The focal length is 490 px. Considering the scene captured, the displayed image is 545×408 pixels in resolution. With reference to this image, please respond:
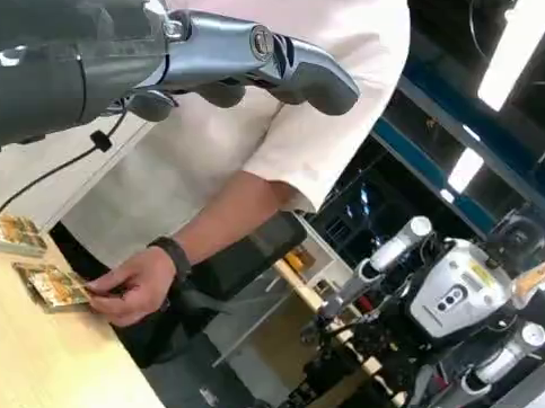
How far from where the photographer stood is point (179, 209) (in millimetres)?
780

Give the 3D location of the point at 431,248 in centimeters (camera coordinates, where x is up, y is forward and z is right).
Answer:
(-18.9, 210.2, 66.7)

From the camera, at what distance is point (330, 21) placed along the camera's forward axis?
2.315 ft

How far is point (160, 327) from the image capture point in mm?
1299

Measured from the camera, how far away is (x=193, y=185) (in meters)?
0.761

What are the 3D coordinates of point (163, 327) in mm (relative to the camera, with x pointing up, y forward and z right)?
(-339, 1303, -302)

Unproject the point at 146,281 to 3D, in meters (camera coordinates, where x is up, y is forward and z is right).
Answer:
(-0.102, 0.627, -0.168)

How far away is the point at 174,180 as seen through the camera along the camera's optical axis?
2.481 ft

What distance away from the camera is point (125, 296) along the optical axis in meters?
0.615

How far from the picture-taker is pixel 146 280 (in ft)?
2.060

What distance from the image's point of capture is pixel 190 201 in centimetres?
77.6

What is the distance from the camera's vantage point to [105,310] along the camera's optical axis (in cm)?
60.5

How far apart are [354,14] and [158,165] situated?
0.368 metres
